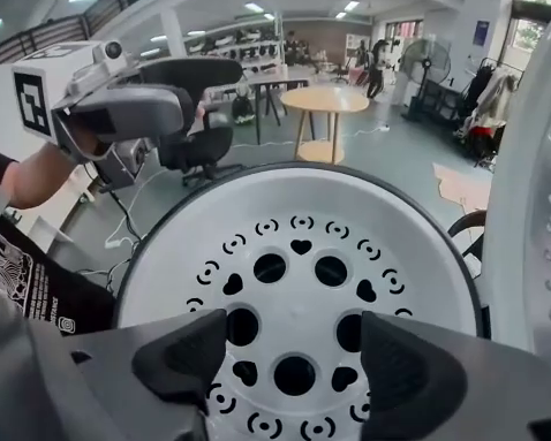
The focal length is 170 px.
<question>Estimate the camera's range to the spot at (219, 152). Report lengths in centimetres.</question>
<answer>130 centimetres.</answer>
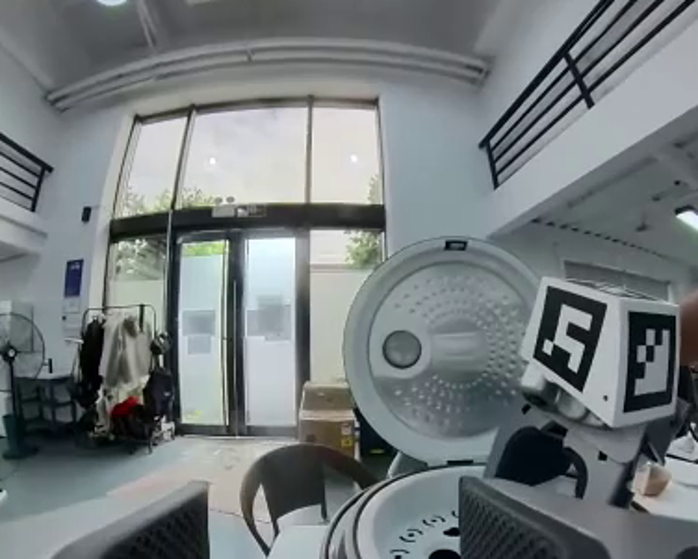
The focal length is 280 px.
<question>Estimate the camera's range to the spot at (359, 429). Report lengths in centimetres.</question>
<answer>251 centimetres.</answer>
